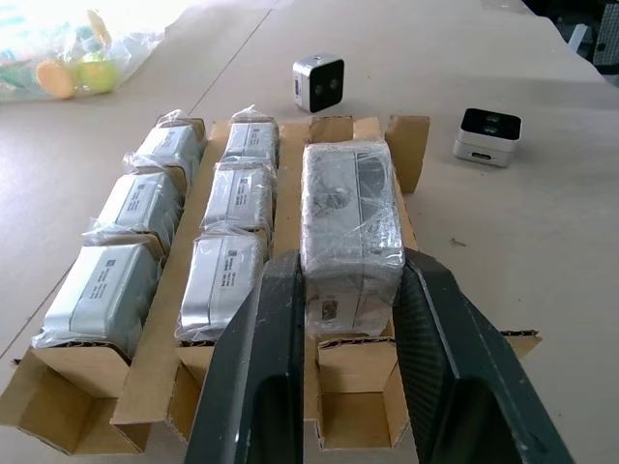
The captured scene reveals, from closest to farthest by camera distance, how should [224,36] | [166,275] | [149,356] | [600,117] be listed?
[149,356], [166,275], [600,117], [224,36]

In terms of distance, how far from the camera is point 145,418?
0.112m

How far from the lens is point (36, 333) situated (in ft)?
0.564

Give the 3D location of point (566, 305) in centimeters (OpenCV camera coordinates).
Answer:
(12.2, 3.4, 17.9)

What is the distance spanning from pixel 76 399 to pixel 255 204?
0.099 m

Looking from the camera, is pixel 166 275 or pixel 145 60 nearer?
pixel 166 275

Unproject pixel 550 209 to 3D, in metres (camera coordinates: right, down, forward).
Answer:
(0.148, -0.016, 0.232)

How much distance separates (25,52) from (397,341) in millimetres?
393

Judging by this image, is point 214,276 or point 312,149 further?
point 214,276

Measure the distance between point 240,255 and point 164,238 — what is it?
1.76 inches

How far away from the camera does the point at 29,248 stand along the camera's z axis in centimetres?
20.9

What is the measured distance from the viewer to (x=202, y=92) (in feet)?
1.168

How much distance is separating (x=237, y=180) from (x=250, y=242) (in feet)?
0.137

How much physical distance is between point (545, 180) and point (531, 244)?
0.226ft

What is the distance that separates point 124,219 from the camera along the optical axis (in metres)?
0.157

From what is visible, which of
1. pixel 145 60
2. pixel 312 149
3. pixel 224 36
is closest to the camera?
pixel 312 149

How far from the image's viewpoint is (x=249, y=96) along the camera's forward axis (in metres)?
0.349

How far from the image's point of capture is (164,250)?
0.524 ft

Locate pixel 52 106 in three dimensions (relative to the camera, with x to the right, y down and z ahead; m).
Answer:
(-0.227, -0.114, 0.333)

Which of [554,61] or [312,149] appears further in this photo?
[554,61]

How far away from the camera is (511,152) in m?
0.257

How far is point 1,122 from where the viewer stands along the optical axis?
12.42 inches

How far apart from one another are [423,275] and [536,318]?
12.8cm
